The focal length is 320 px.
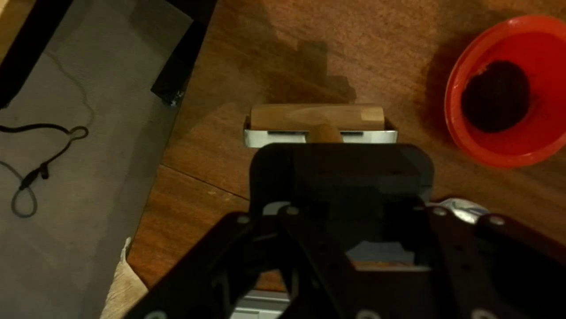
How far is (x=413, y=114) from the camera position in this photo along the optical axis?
38.3 centimetres

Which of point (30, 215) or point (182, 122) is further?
point (30, 215)

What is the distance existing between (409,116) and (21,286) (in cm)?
165.4

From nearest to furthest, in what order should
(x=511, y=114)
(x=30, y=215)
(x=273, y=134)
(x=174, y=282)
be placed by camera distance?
(x=174, y=282), (x=273, y=134), (x=511, y=114), (x=30, y=215)

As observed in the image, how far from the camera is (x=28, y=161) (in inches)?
46.82

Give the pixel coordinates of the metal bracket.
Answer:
(277, 139)

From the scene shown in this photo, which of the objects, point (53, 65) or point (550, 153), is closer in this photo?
point (550, 153)

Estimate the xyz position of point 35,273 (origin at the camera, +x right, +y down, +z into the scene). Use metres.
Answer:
(-1.012, 0.456, 1.316)

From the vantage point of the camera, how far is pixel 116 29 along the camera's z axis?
1085 millimetres

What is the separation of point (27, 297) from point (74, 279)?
0.23 meters

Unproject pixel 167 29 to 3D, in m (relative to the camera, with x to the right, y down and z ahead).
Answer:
(-0.394, -0.439, 1.088)

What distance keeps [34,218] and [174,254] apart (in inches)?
45.83

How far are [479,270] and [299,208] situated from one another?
0.06 meters

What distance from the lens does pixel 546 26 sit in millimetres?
315

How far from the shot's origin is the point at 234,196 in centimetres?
40.9

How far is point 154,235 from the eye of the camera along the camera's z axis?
423 millimetres

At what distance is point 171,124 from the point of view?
1157 millimetres

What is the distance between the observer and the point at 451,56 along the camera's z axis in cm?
36.8

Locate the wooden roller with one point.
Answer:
(300, 117)
